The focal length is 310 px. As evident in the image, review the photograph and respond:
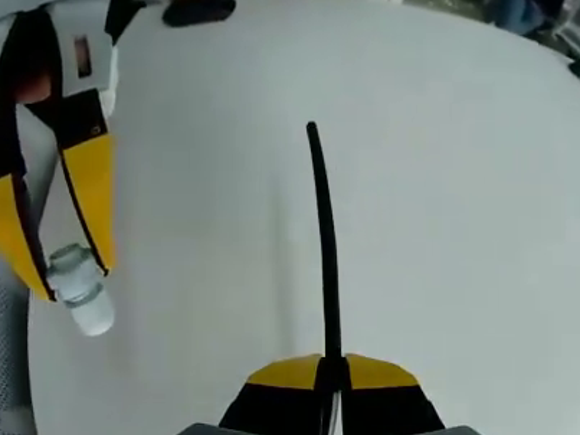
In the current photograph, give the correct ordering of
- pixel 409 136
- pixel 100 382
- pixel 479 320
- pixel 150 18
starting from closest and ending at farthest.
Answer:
1. pixel 100 382
2. pixel 479 320
3. pixel 409 136
4. pixel 150 18

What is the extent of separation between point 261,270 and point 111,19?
746 millimetres

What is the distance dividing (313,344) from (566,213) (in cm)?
27.7

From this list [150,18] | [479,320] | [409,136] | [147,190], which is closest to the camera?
[479,320]

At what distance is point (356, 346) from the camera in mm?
157

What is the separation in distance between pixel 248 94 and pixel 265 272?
0.535 ft

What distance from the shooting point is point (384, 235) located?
19.2cm

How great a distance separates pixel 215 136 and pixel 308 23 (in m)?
0.23

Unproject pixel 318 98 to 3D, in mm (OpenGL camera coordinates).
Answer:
(24, 106, -256)

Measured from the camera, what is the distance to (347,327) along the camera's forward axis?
0.16 metres

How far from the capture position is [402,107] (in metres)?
0.26

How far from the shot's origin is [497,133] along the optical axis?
257 millimetres

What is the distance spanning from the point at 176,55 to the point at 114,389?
316 millimetres

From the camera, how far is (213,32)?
31.5 cm

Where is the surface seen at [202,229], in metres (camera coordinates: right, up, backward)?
(-0.056, -0.008, -0.188)

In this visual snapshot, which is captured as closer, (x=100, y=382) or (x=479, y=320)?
(x=100, y=382)

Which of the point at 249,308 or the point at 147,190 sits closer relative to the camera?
the point at 249,308

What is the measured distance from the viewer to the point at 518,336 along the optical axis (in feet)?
0.51

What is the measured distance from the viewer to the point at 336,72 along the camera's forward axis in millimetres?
280

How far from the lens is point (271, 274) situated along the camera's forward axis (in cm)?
17.7

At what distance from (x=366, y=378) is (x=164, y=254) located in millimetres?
142

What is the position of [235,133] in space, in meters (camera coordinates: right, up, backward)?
(-0.044, 0.065, -0.230)

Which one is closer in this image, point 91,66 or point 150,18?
point 91,66
